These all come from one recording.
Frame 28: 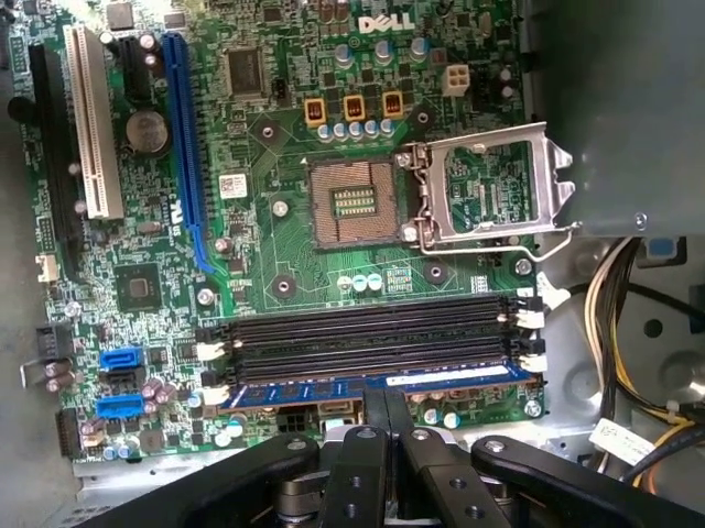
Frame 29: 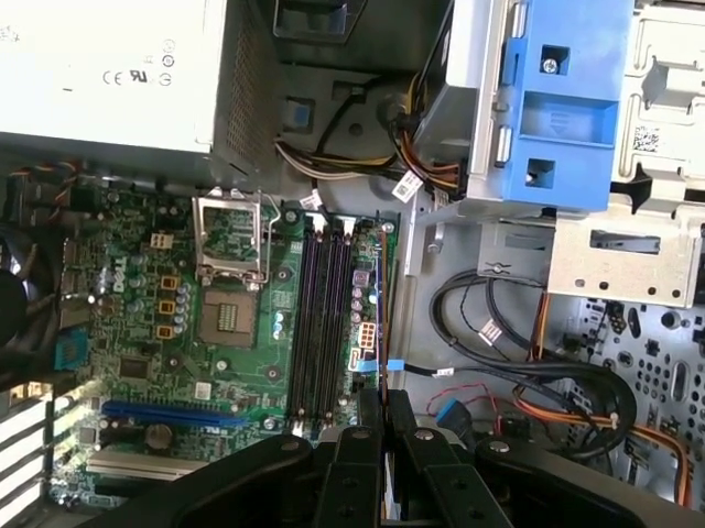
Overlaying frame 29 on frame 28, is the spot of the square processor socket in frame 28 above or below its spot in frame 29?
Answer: above
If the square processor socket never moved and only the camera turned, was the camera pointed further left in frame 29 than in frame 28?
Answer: no
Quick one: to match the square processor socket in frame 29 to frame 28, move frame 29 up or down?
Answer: up
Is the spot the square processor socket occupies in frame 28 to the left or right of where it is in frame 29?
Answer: right
